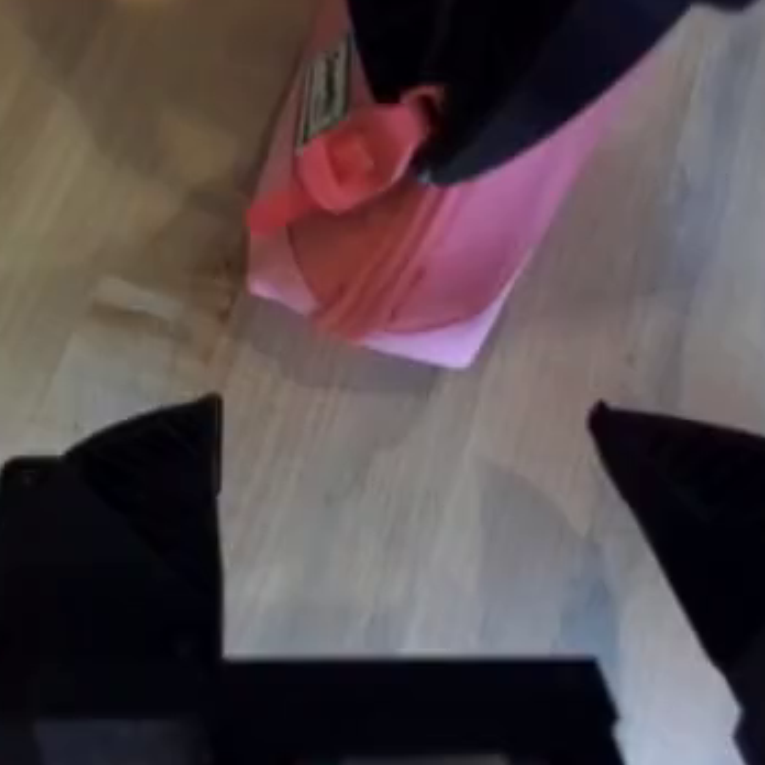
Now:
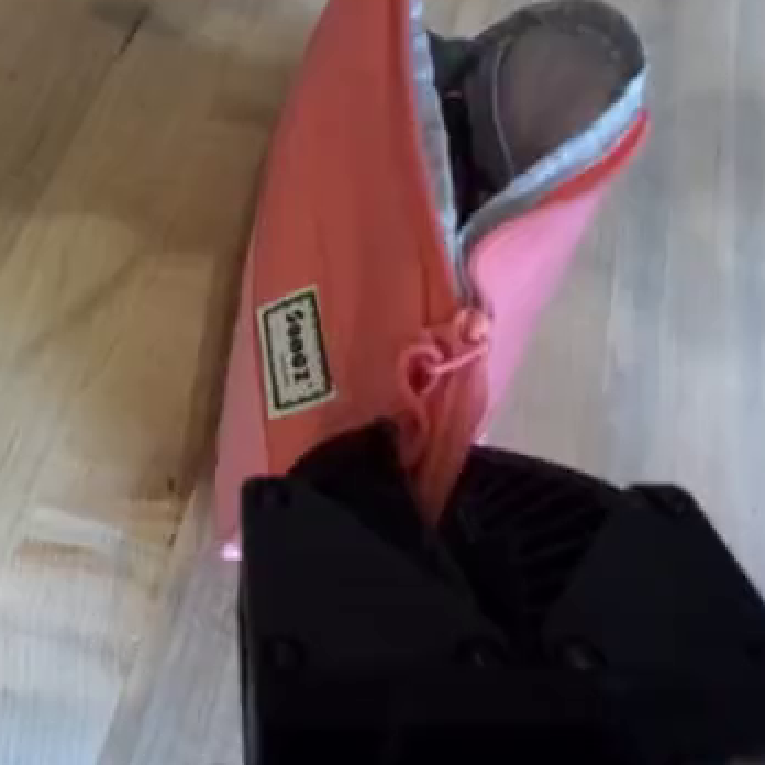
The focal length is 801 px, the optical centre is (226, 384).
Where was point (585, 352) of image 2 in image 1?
[652, 163]
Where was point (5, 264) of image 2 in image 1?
[84, 59]
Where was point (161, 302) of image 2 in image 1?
[228, 98]
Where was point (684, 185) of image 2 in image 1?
out of view
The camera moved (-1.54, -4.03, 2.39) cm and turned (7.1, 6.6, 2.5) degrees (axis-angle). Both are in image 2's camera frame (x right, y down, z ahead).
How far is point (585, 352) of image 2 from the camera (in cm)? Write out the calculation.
In image 1: (652, 163)
Lens distortion: small
With the camera's turn undone = (652, 163) rotated by (-7.1, -6.6, -2.5) degrees = (524, 260)
Shift in y = 260 - 352 = -92 px
Pixels from centre = 260 - 384 = -124 px
Depth = (focal length · move down - pixels from centre · move ahead) / shift = (801 · (-4.03) - (-124) · 2.39) / (-92) = (-3228.03 - (-296.36)) / (-92) = -2931.67 / (-92) = 31.9 cm
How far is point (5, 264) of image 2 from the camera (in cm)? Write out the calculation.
In image 1: (84, 59)
Lens distortion: small
With the camera's turn undone = (84, 59) rotated by (-7.1, -6.6, -2.5) degrees = (-18, 171)
Shift in y = 171 - 264 = -93 px
Pixels from centre = 171 - 384 = -213 px
Depth = (focal length · move down - pixels from centre · move ahead) / shift = (801 · (-4.03) - (-213) · 2.39) / (-93) = (-3228.03 - (-509.07)) / (-93) = -2718.96 / (-93) = 29.2 cm
